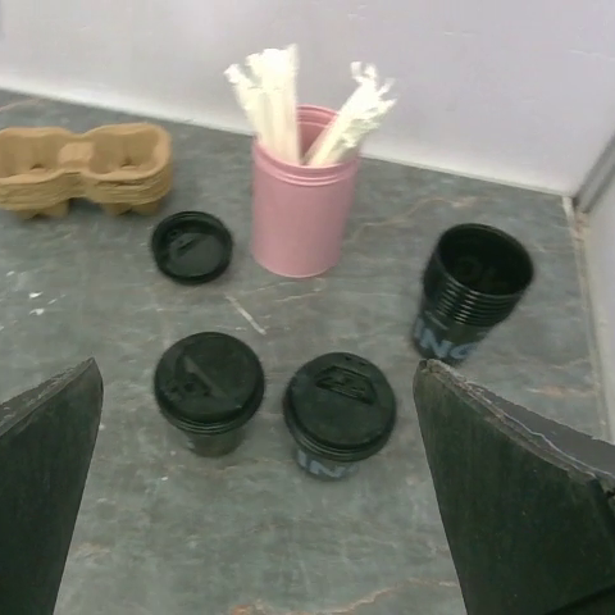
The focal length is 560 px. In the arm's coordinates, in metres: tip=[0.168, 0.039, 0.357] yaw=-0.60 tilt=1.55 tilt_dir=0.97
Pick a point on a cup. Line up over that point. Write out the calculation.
Cup: at (478, 274)
Going straight down, the gripper lands at: (247, 609)
Gap right in the image ~ 0.219 m
Gap up in the image ~ 0.278 m
Image right, in the arm's axes = (cos(yaw), sin(yaw)) = (cos(-0.60), sin(-0.60)) = (0.825, -0.565)
Image up, in the arm's axes = (-sin(yaw), cos(yaw)) = (0.565, 0.825)
Move = gap right * image right + gap up * image up = 0.219 * (0.825, -0.565) + 0.278 * (0.565, 0.825) = (0.338, 0.106) m
Target = tip + move = (0.168, 0.039) + (0.338, 0.106) = (0.506, 0.145) m
Distance to move = sqrt(0.338**2 + 0.106**2) = 0.354 m
Lined up already (within 0.02 m)? 0.354 >= 0.02, so no
